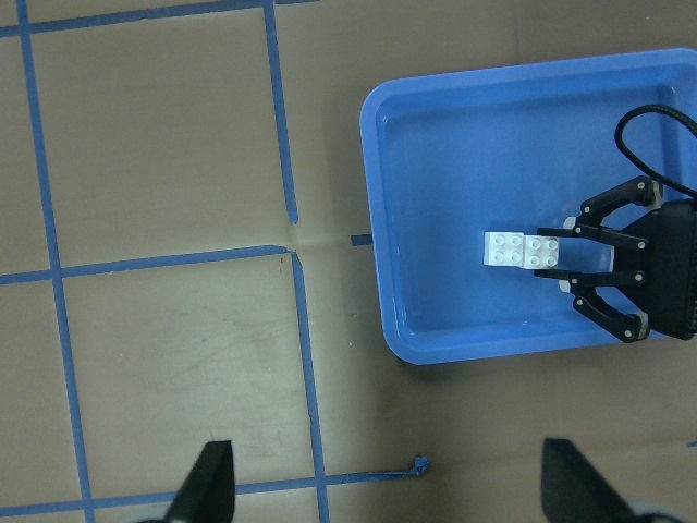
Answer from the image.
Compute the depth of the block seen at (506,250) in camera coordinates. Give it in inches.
about 18.9 inches
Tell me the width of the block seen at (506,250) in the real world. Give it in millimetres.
about 33 millimetres
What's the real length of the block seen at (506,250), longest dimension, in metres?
about 0.069 metres
